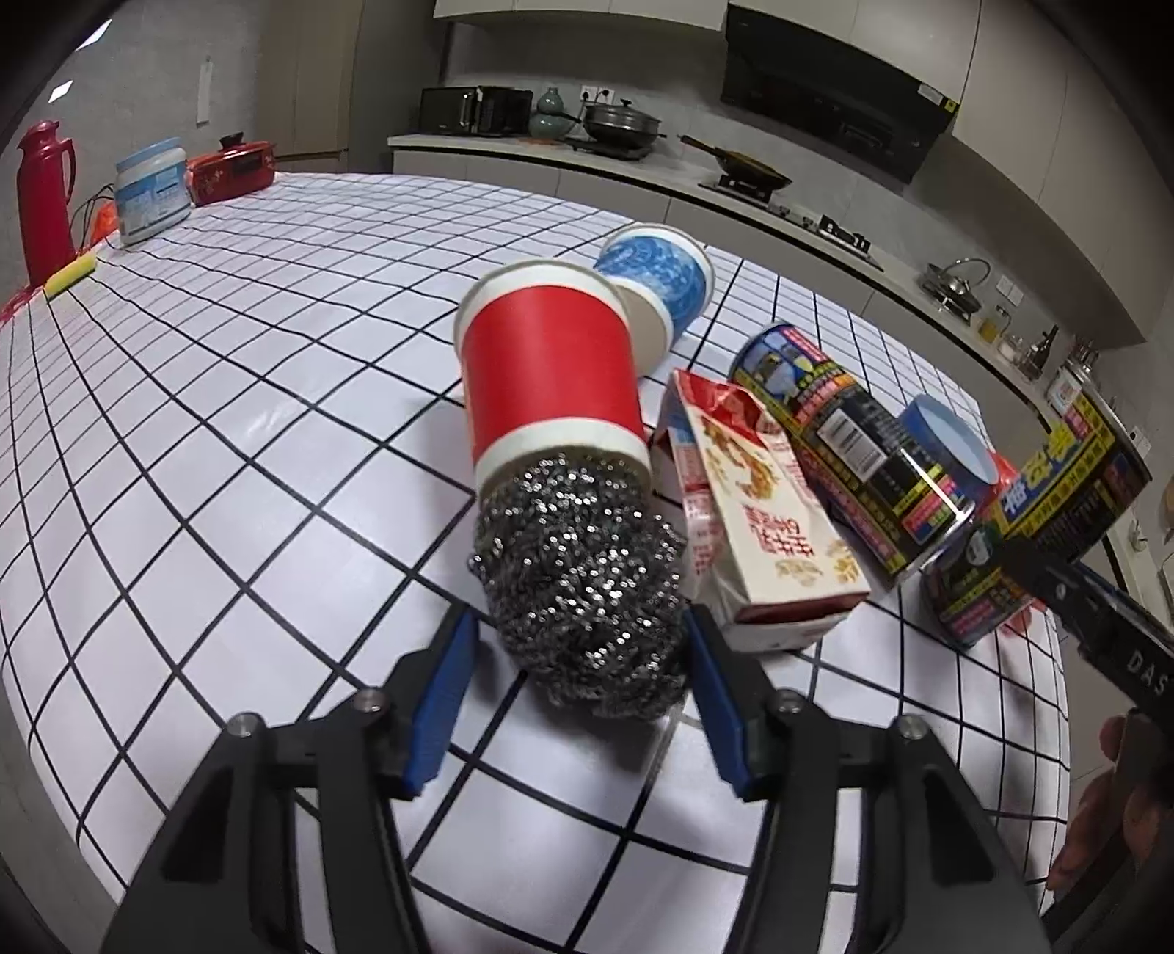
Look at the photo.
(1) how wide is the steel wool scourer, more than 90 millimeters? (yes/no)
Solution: No.
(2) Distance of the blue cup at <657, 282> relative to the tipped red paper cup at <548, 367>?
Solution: About 106 millimeters.
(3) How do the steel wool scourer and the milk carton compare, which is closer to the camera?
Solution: The steel wool scourer.
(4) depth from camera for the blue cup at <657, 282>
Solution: About 192 millimeters.
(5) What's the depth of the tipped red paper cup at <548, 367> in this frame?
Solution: About 123 millimeters.
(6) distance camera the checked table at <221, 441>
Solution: About 150 millimeters.
